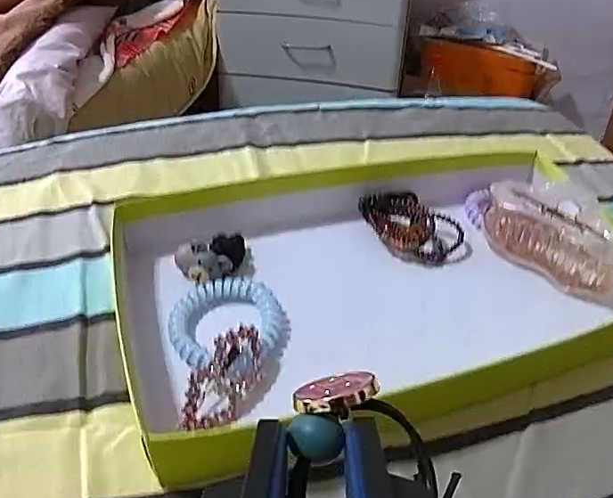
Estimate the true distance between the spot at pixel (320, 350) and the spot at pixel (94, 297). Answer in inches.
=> 4.7
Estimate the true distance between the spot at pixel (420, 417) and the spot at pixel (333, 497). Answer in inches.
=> 1.9
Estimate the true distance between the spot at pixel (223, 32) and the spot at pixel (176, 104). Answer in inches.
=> 7.7
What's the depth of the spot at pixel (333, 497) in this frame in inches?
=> 7.5
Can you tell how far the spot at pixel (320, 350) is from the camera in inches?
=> 9.6
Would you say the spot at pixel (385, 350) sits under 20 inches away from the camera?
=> yes
